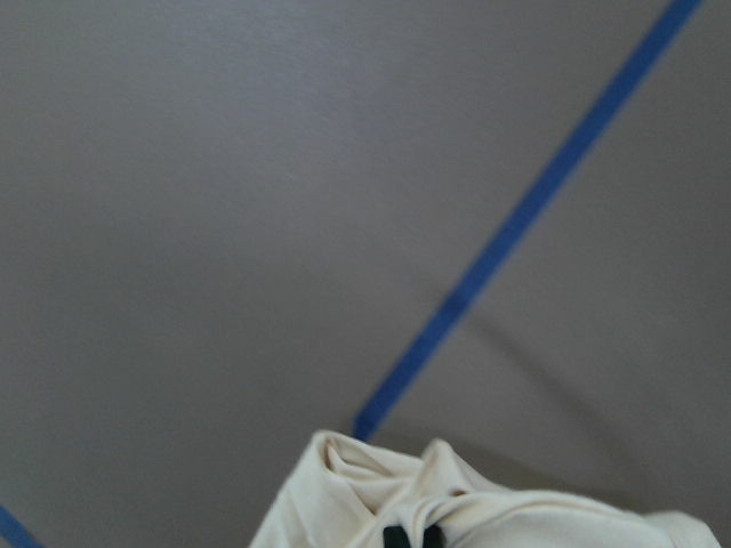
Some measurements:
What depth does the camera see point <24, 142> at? I'd estimate 255mm.
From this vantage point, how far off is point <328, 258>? Close to 230mm.
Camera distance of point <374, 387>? It's roughly 223mm from the lens.
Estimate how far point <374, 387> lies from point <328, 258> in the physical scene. I get 59mm.
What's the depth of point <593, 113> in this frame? Depth: 223mm.
